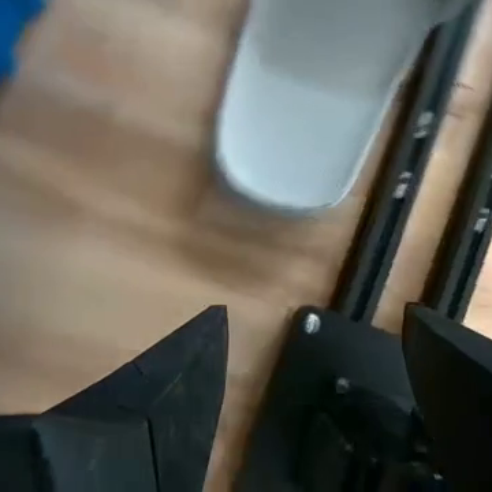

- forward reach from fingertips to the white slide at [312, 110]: 5.8 inches
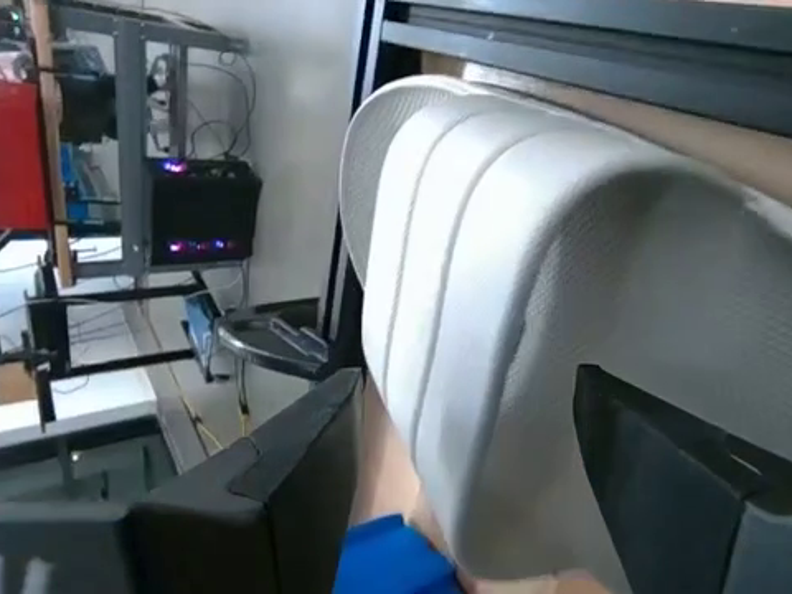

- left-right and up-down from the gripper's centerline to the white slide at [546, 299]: right: 0.5 inches / up: 0.8 inches
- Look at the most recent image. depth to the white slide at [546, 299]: 4.0 inches
